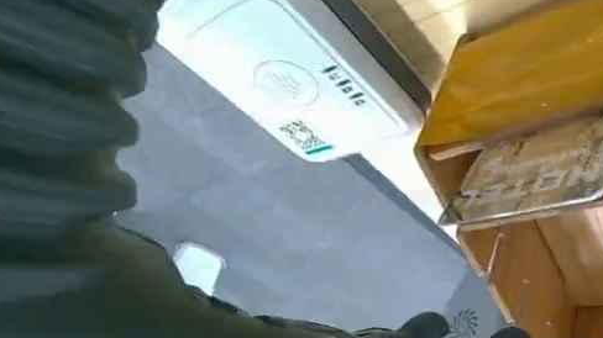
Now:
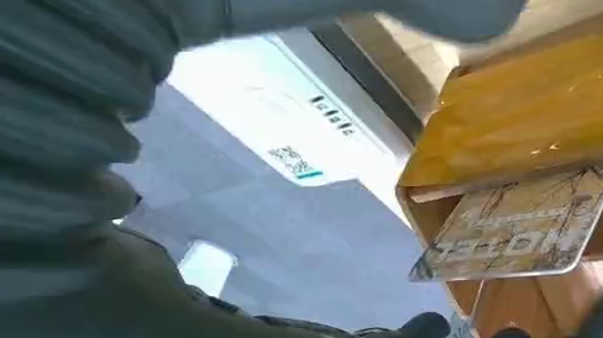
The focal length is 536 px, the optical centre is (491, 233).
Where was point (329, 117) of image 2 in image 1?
[341, 87]
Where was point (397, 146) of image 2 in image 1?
[408, 115]
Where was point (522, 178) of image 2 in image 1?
[540, 127]
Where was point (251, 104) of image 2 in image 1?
[263, 77]
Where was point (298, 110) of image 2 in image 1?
[310, 82]
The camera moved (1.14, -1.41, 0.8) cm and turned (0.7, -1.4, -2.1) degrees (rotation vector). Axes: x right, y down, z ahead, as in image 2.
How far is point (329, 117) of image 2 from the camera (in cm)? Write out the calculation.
Match in image 1: (341, 87)
Lens distortion: small
Without the rotation = (341, 87) rotated by (-0.7, 1.4, 2.1) degrees = (361, 90)
Parallax in x = 361 - 329 = 32 px
Pixels from centre = 361 - 491 = -130 px
Depth = (focal length * move right - pixels from centre * move ahead) / parallax = (536 * 1.14 - (-130) * 0.8) / 32 = (611.04 - (-104)) / 32 = 715.04 / 32 = 22.3 cm
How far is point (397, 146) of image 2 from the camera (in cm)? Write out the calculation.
Match in image 1: (408, 115)
Lens distortion: small
Without the rotation = (408, 115) rotated by (-0.7, 1.4, 2.1) degrees = (426, 120)
Parallax in x = 426 - 397 = 29 px
Pixels from centre = 426 - 491 = -65 px
Depth = (focal length * move right - pixels from centre * move ahead) / parallax = (536 * 1.14 - (-65) * 0.8) / 29 = (611.04 - (-52)) / 29 = 663.04 / 29 = 22.9 cm
